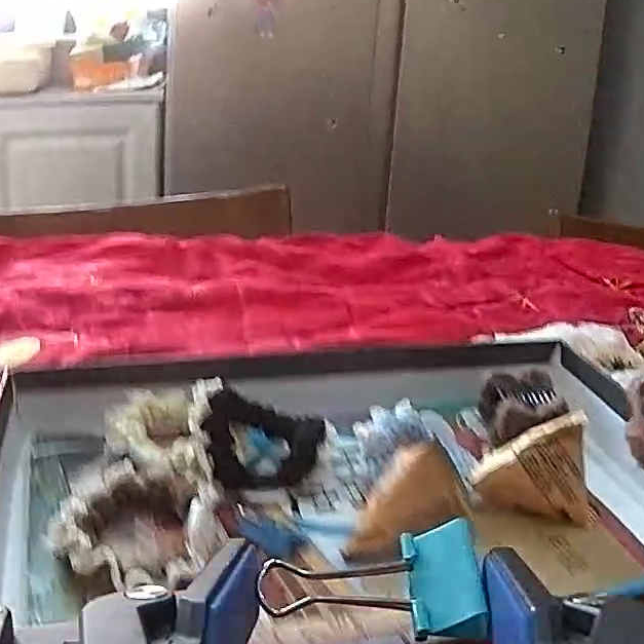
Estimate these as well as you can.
**How wide is the black scrunchie seen at (231, 412), so I know how far to open the claw? Give it in centimetres.**
Around 5.2 centimetres, I'd say.

**What depth does the camera see the teal binder clip seen at (448, 588) at? Give it in centimetres.**
14.5 centimetres.

**Give me the depth of the fridge seen at (390, 4). Give it in centimetres.**
It's about 138.1 centimetres away.

